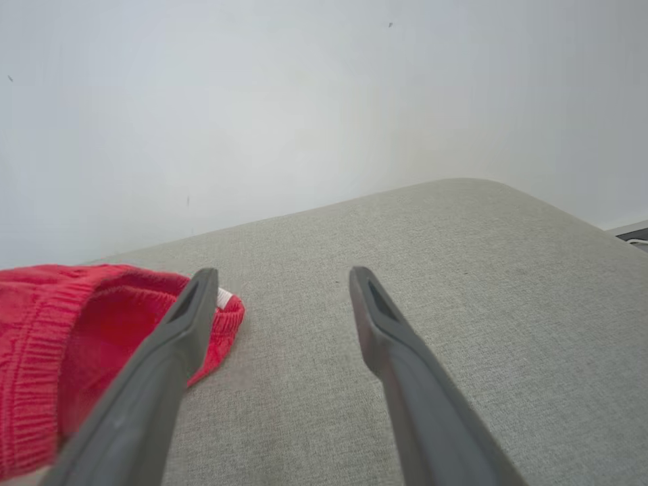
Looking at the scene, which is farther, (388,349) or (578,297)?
(578,297)

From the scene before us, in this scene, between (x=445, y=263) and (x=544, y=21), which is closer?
(x=445, y=263)

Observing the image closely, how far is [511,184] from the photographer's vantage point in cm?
60.7

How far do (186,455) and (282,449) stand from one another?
5.4cm

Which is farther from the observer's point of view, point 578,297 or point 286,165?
point 286,165

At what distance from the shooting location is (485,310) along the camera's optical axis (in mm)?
233

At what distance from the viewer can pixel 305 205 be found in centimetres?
56.8

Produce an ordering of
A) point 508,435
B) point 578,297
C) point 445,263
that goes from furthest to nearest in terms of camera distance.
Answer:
point 445,263, point 578,297, point 508,435

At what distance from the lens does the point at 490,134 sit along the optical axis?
1.829 feet

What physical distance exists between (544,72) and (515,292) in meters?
0.45

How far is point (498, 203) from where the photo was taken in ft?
1.24

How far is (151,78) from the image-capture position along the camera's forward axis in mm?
437

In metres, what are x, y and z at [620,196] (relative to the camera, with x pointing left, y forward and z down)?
(-0.566, 0.664, -0.089)

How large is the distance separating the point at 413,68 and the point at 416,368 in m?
0.52

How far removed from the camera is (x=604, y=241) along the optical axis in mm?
295

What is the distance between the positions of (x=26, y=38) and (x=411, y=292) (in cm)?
56.4

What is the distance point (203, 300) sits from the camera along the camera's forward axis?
3.52 inches

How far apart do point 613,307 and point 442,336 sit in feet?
0.38

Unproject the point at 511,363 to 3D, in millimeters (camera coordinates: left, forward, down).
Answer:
(-107, 198, 69)

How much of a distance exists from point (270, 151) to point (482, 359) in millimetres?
418

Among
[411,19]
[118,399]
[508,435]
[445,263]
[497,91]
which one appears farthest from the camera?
[497,91]

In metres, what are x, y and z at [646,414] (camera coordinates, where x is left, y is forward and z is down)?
(-0.158, 0.167, 0.084)

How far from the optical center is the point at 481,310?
23.4 cm
